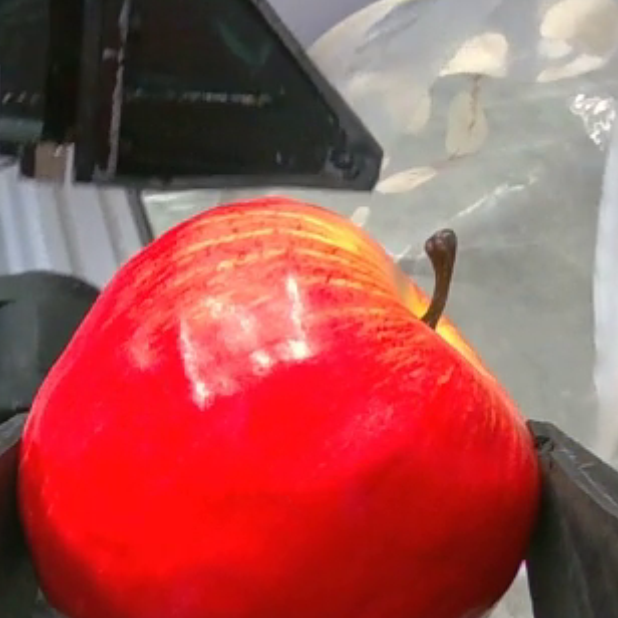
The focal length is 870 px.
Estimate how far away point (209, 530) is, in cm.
10.5
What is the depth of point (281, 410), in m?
0.105
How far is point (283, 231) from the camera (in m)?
0.127
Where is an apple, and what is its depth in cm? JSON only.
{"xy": [283, 474], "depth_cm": 10.4}
